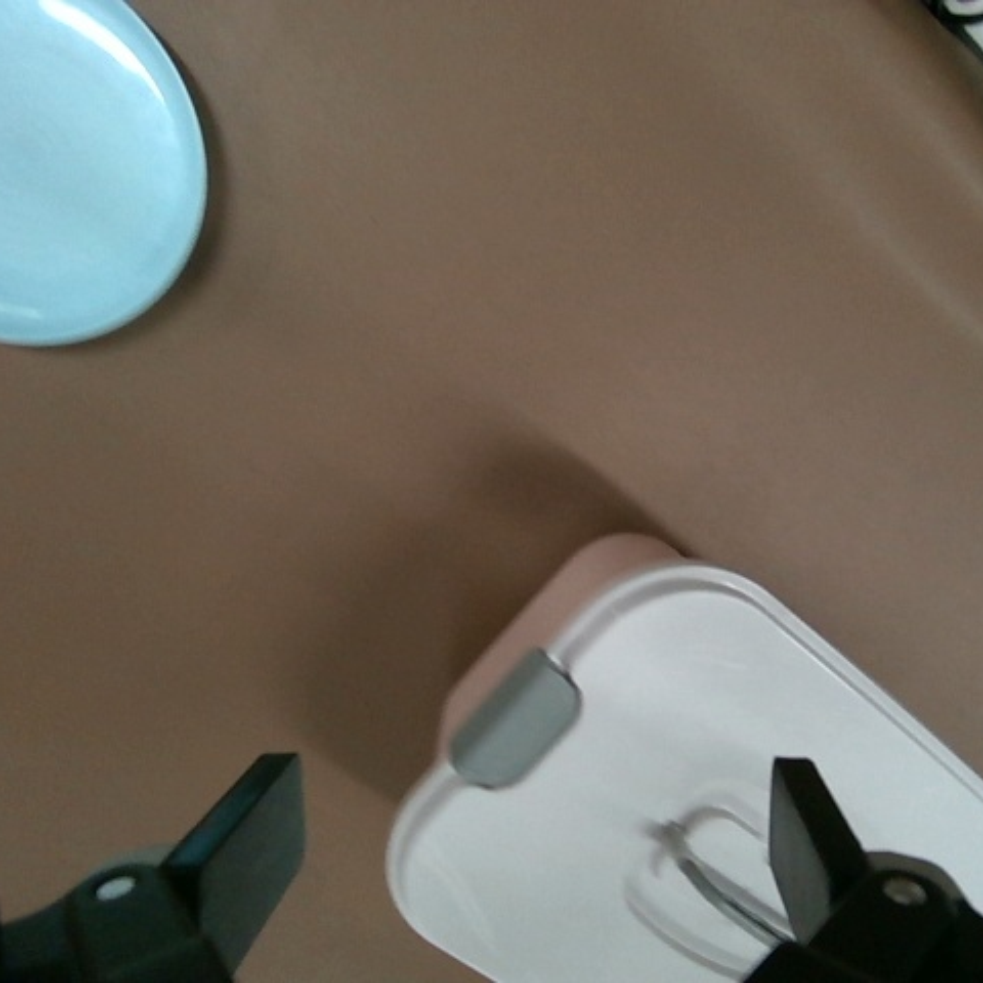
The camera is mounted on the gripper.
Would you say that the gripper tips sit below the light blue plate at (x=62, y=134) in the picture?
Yep.

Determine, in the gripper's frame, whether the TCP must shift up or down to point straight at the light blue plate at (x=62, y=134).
It's up.

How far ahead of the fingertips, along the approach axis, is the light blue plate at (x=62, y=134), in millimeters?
249 mm more.

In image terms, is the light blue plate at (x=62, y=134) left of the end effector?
Yep.

